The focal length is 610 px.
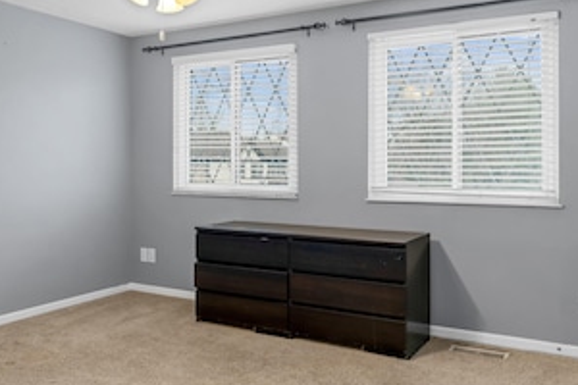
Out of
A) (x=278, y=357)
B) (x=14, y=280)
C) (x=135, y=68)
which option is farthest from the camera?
(x=135, y=68)

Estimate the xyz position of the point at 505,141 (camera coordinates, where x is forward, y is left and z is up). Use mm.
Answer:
(4040, -1419, 342)

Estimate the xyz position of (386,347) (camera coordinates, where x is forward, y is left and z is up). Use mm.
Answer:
(3864, -599, -961)

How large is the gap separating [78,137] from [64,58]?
2.19 feet

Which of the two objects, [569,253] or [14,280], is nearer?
[569,253]

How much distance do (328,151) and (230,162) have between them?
3.24 ft

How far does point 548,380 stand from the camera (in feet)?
11.4

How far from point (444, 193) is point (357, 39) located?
130cm

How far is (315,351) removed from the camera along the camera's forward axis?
394 centimetres

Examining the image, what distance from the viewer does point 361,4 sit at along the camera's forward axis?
447cm

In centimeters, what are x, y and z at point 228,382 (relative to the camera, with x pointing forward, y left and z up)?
(339, 34, -104)

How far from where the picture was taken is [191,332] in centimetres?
434

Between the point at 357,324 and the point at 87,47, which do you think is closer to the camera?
the point at 357,324

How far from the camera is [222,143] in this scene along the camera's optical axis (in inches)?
206

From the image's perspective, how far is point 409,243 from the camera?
12.6 feet

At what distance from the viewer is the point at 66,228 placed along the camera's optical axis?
501 centimetres

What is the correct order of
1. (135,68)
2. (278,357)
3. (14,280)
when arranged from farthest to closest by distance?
(135,68), (14,280), (278,357)

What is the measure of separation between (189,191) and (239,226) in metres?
0.85

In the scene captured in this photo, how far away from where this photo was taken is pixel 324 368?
11.9 ft

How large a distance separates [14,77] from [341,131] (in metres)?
2.54

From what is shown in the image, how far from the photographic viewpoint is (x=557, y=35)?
384cm

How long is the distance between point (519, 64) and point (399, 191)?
1.17m
